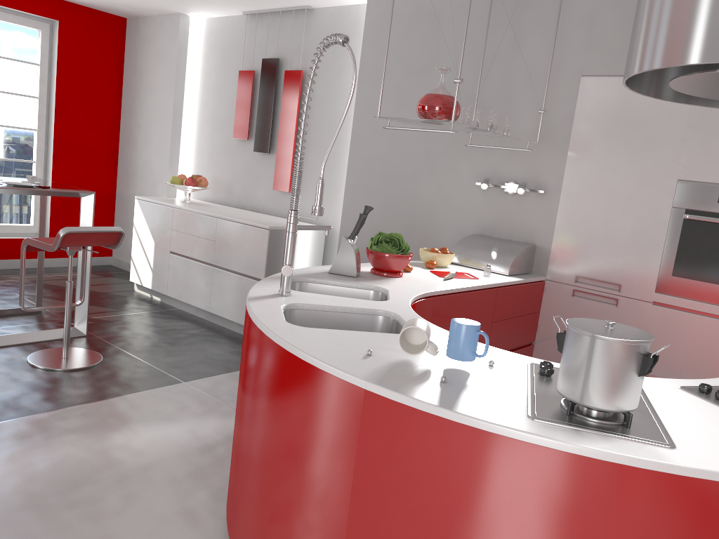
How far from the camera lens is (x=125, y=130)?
21.5ft

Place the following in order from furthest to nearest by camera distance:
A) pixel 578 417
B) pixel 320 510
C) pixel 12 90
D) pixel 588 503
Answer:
pixel 12 90, pixel 320 510, pixel 578 417, pixel 588 503

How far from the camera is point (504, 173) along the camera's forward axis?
3.82 metres

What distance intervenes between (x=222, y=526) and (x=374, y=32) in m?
3.41

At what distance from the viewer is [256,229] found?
4.58m

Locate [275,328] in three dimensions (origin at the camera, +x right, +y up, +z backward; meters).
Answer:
(-0.25, -0.17, -1.82)

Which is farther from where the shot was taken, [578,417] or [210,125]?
[210,125]

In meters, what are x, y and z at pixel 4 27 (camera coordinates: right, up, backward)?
(-3.26, 2.23, -5.72)

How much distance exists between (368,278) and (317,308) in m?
0.70

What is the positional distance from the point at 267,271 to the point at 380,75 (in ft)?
5.31

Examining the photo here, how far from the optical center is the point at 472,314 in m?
3.06

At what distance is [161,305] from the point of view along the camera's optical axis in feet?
17.6

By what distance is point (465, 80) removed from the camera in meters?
3.96

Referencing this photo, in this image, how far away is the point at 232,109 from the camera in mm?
5753

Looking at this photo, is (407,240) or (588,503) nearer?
(588,503)

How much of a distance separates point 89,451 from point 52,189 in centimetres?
196

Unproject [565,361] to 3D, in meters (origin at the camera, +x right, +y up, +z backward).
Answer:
(0.46, -0.21, -1.40)

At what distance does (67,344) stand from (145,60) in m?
3.57

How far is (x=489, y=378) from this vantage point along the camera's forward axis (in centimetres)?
160

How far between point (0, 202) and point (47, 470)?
4323 mm

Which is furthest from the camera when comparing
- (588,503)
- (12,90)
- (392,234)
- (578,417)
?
(12,90)

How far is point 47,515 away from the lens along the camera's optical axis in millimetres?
2251

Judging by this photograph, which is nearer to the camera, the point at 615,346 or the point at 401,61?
the point at 615,346
